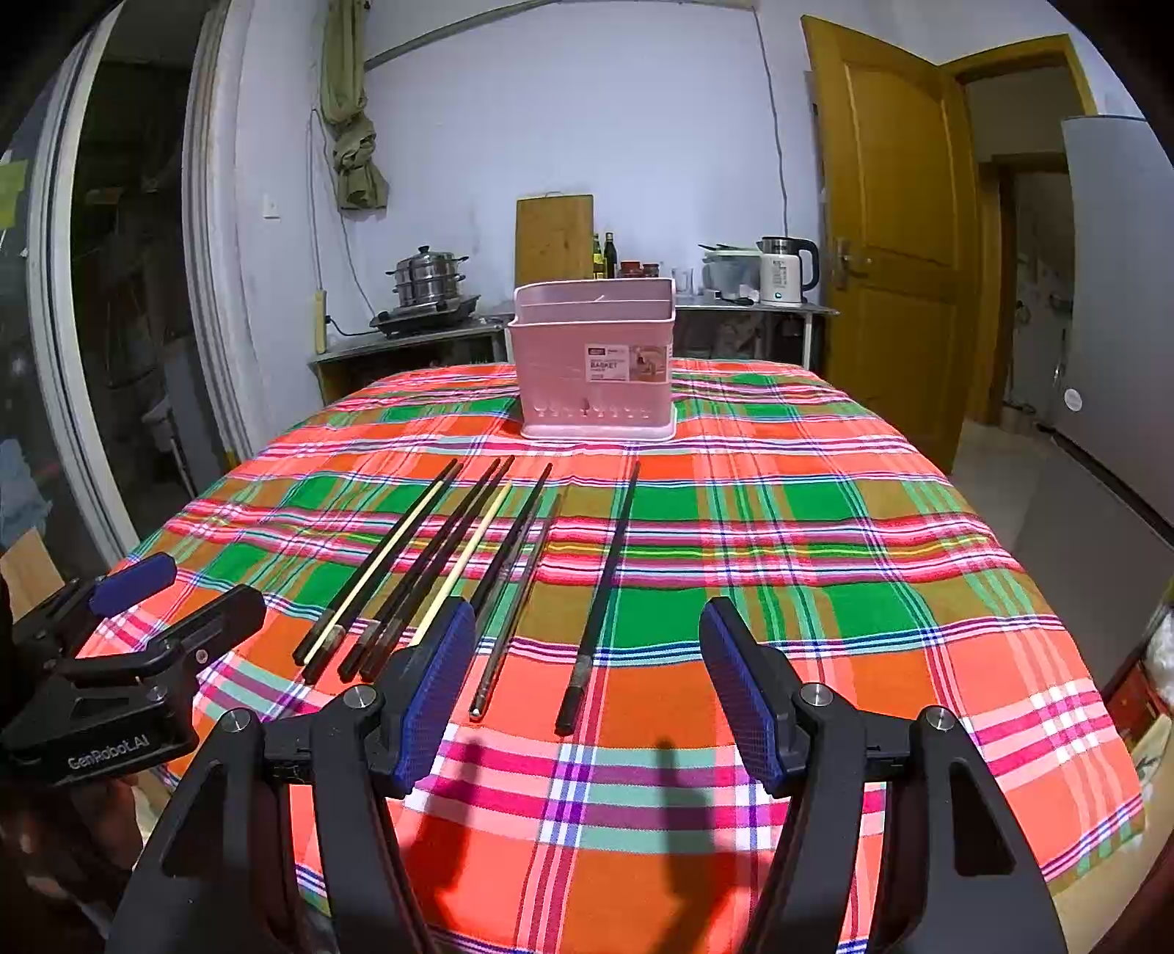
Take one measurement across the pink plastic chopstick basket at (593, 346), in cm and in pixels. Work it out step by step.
Actual size ≈ 13.7 cm
Edge pixels: (515, 360), (670, 359)
Size in the image = √((670 − 515)² + (360 − 359)²) = 155 px
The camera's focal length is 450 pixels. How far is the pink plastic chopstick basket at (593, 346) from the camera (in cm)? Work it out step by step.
Distance from the camera = focal length × actual size / size in the image = 450 × 13.7 / 155 = 39.8 cm
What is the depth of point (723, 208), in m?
1.499
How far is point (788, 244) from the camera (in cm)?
118.5
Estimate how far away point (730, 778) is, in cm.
13.1
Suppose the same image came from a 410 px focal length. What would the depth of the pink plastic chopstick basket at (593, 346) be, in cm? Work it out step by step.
Distance from the camera = focal length × actual size / size in the image = 410 × 13.7 / 155 = 36.2 cm
